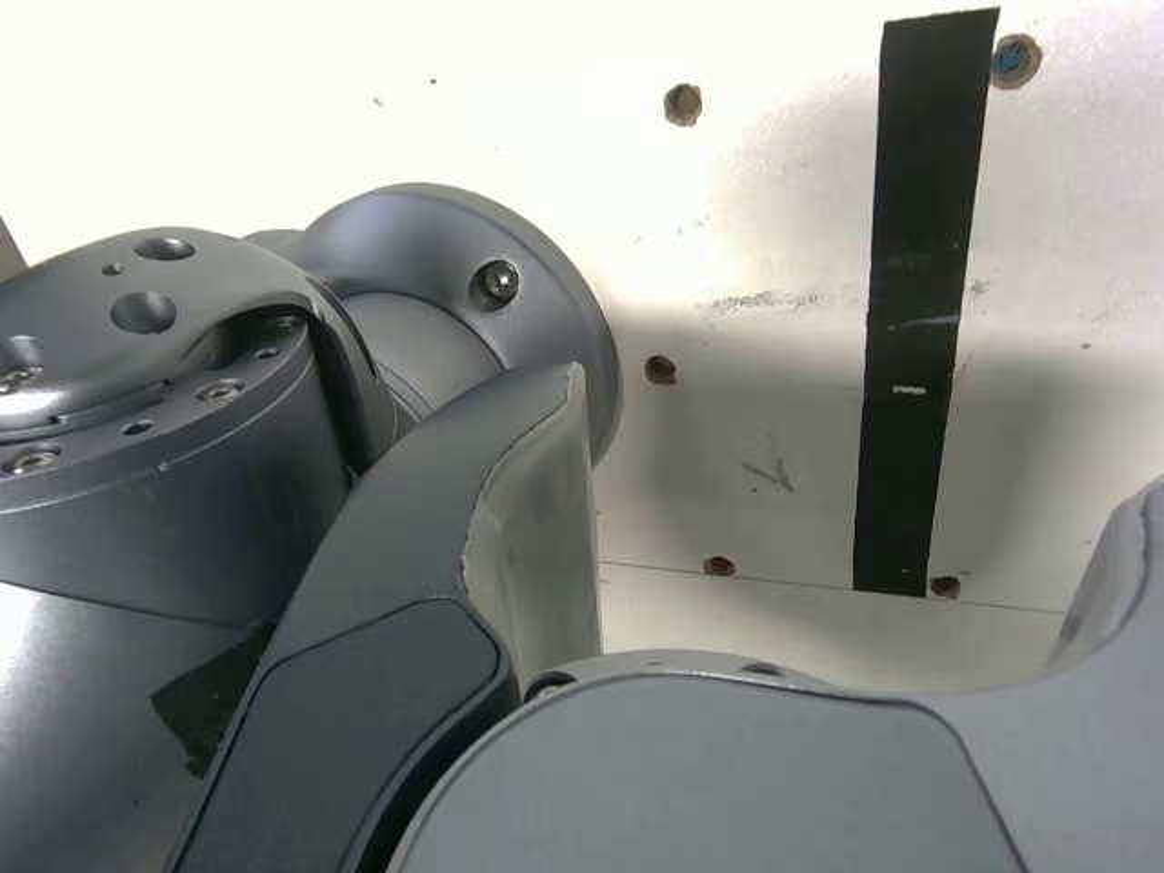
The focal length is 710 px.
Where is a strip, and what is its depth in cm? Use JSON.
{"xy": [935, 59], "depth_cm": 13.9}
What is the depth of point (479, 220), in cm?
17.7
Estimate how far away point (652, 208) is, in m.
0.172
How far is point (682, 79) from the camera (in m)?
0.155
